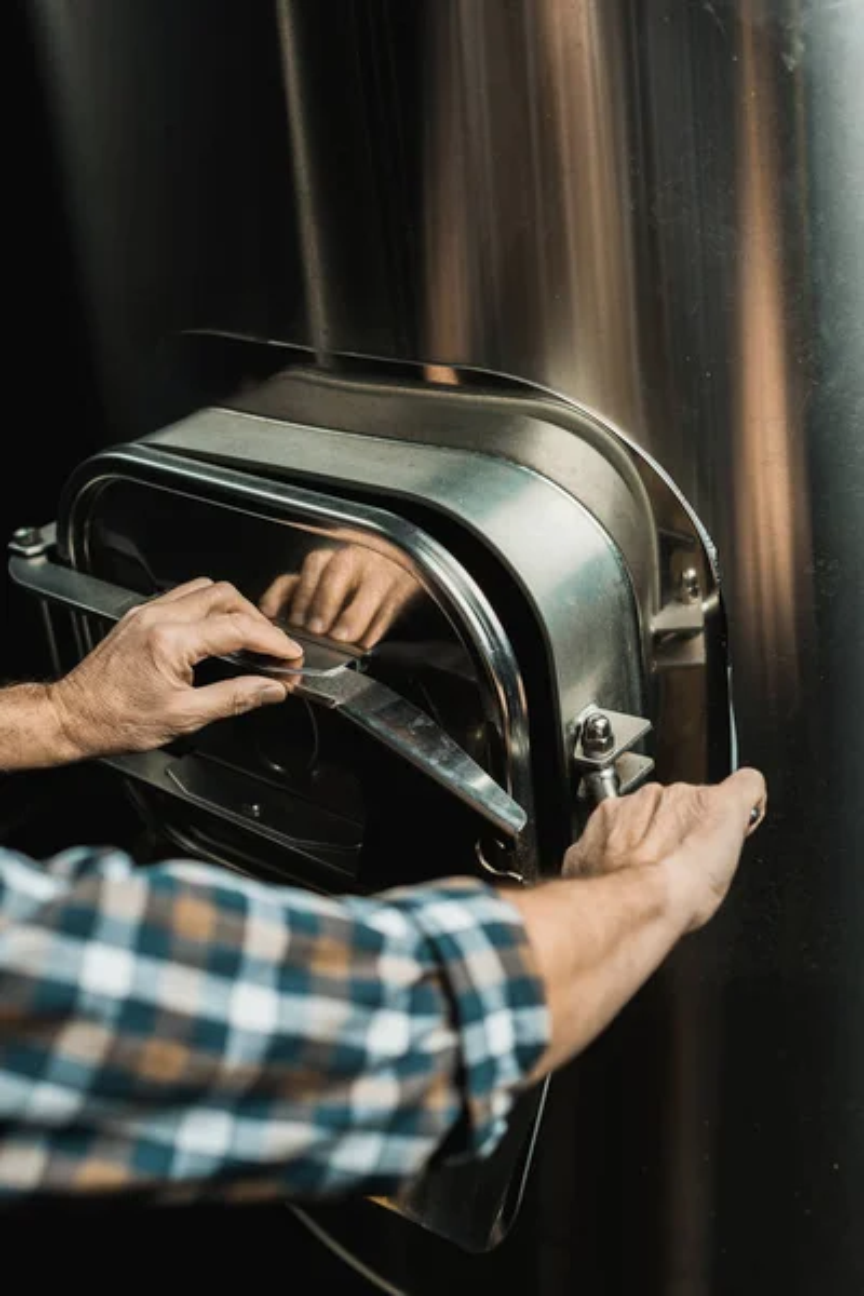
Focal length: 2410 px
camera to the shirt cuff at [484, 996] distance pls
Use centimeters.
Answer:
Around 122.6 centimeters.
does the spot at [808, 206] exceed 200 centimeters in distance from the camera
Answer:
No
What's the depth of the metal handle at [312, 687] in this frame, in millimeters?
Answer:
It's roughly 1520 millimeters from the lens.
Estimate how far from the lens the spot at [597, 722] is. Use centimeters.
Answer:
Close to 148.4 centimeters.
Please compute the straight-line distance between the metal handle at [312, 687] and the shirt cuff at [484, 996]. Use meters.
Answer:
My estimate is 0.346 meters.
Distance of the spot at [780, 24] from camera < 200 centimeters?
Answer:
Yes
